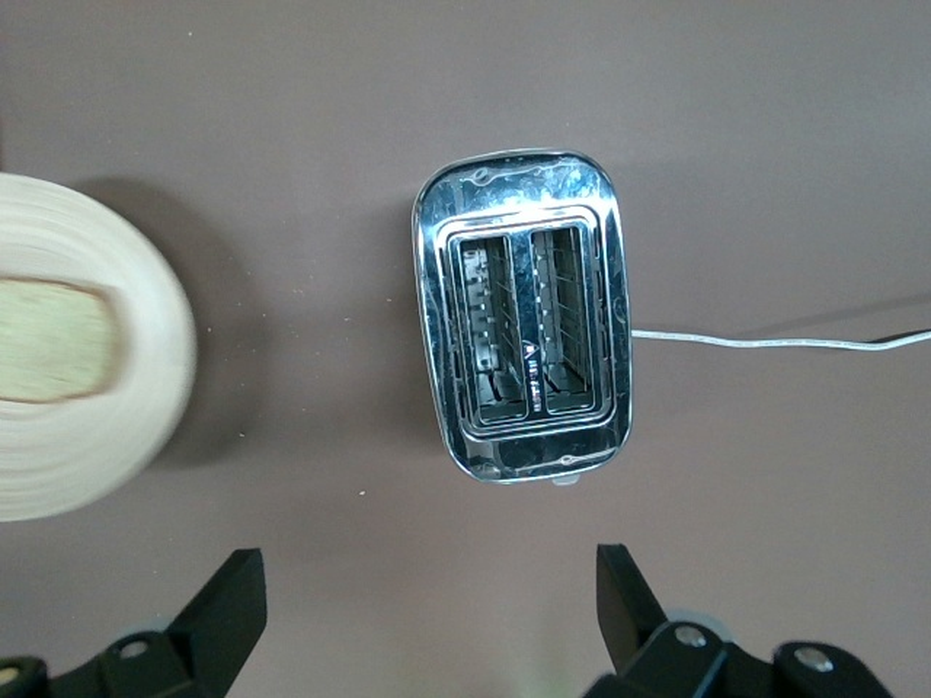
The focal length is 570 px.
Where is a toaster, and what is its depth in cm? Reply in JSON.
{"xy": [524, 333], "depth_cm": 42.5}
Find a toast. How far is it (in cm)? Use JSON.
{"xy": [51, 342], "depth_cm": 55.3}
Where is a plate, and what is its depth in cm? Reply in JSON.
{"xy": [133, 422], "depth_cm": 58.4}
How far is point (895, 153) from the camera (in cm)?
58.4
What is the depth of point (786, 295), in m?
0.608
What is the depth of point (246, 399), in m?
0.600
